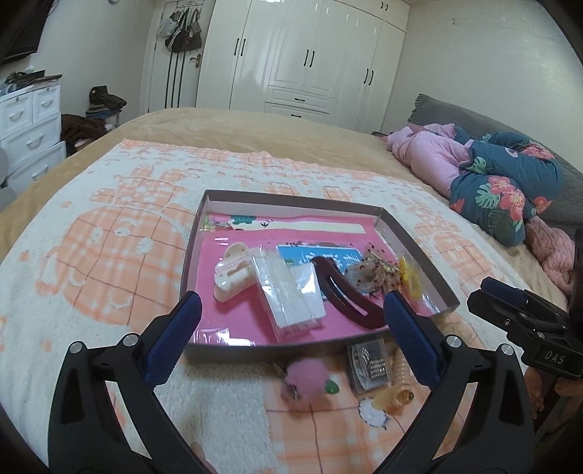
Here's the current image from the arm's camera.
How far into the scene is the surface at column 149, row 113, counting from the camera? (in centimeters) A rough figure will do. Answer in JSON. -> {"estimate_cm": 97}
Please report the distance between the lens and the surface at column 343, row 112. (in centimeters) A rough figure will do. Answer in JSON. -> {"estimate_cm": 248}
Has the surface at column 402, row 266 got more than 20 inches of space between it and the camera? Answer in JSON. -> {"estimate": false}
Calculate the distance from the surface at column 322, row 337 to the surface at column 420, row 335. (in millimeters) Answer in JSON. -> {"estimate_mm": 138}
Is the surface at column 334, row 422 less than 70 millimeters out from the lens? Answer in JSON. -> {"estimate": false}
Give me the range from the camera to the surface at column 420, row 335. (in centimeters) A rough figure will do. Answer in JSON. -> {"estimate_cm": 7}
